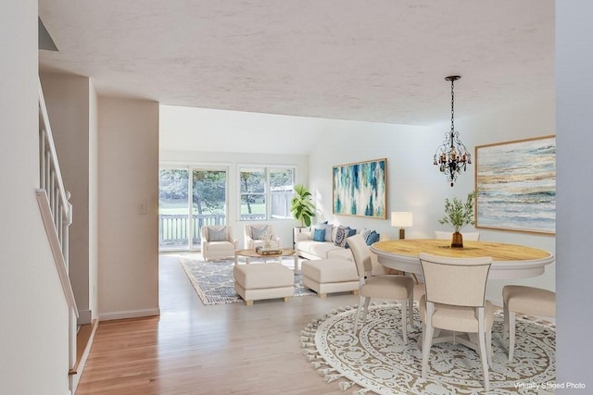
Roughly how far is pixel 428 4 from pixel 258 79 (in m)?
1.77

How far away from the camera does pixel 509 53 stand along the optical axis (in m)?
2.87

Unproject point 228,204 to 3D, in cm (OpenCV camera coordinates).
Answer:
(-169, 18, 955)

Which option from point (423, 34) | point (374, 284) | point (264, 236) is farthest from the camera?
point (264, 236)

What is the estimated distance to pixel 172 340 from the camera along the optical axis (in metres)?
3.58

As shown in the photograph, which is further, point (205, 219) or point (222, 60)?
point (205, 219)

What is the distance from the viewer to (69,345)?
2389mm

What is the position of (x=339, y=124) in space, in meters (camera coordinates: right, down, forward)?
(0.96, -1.64, 8.61)

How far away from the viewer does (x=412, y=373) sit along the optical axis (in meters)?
2.90

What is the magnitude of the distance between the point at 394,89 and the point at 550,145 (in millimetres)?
1859

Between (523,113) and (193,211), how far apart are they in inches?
287

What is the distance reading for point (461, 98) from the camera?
4223mm

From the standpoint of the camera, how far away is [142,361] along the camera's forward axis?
3129mm

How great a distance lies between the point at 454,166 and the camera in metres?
3.81

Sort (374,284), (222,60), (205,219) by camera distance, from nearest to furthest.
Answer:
1. (222,60)
2. (374,284)
3. (205,219)

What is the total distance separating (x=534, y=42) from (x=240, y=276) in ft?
12.8

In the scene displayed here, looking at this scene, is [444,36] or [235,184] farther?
[235,184]

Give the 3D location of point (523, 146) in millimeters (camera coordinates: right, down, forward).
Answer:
(2630, -592, 4473)

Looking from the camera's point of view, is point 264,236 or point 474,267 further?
point 264,236

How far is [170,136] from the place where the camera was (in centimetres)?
861

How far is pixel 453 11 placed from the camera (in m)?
2.21

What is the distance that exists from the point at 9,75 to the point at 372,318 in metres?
3.83

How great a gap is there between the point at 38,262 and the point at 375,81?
3018mm
